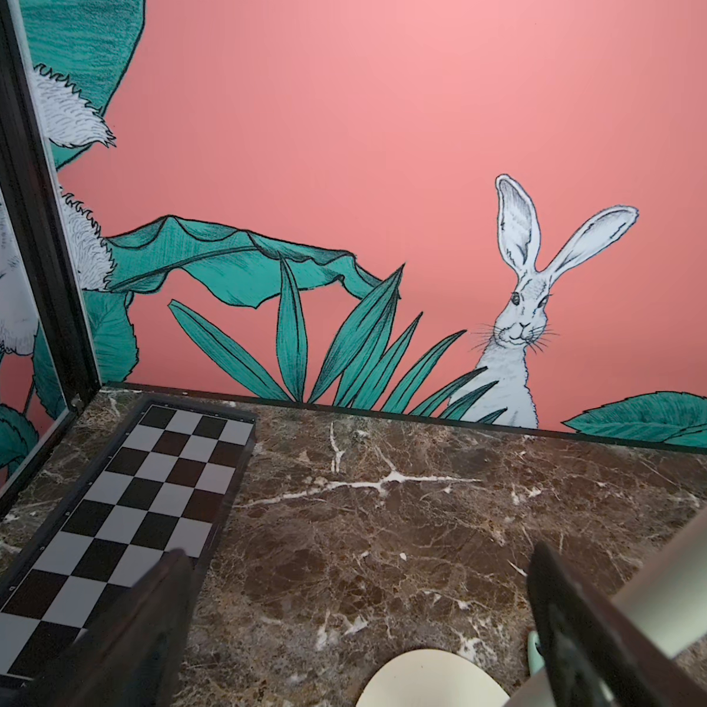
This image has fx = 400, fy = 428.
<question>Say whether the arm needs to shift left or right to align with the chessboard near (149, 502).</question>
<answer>Should be left.</answer>
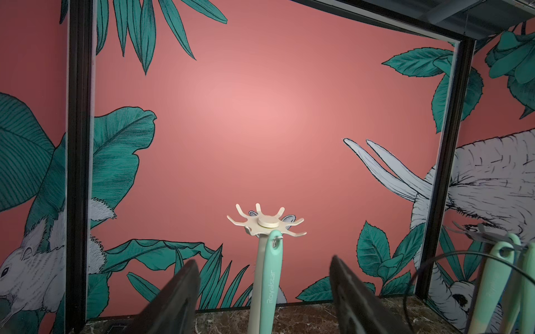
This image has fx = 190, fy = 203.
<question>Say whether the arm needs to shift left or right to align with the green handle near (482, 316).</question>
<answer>Should be right.</answer>
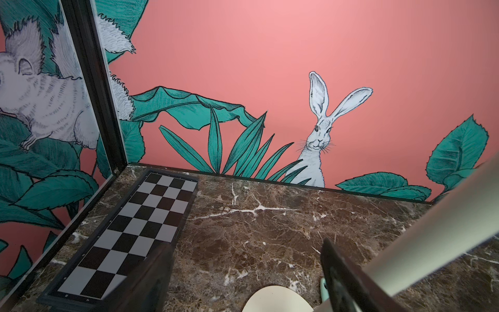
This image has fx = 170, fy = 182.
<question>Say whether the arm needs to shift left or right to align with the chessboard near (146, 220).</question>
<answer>Should be left.</answer>
